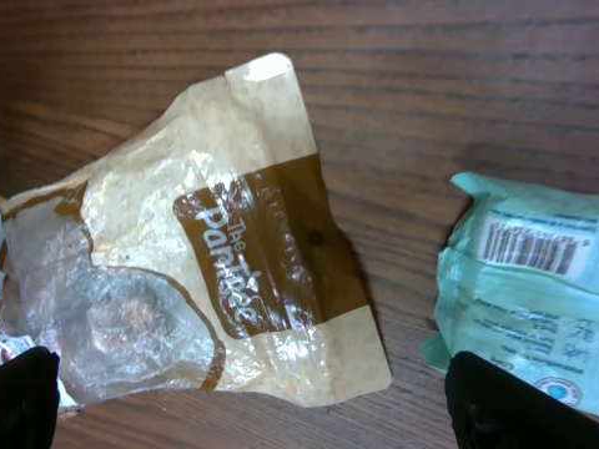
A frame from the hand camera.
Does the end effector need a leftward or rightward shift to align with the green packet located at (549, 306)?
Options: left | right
right
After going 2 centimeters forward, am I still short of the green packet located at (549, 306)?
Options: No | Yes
Yes
